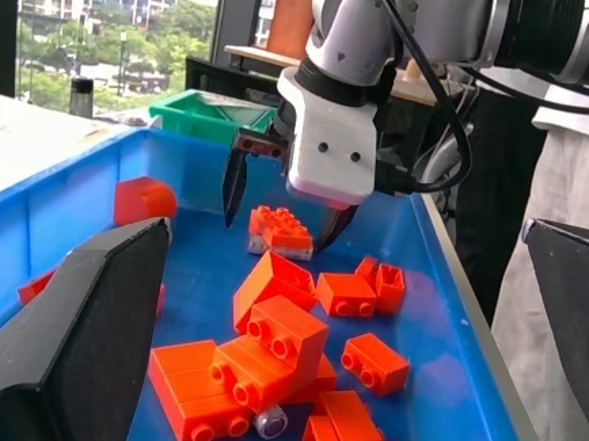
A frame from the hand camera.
Prompt: Is the spot at x=360, y=310 or the spot at x=470, y=343 the nearer one?
Response: the spot at x=470, y=343

Prompt: Give me the range from the camera to the spot at x=460, y=29. Answer in cm. No need to be exact.
Response: around 30 centimetres

Prompt: What depth would a depth sensor at the camera report for the spot at x=475, y=335, in cm? No need to be exact.
Response: around 23 centimetres

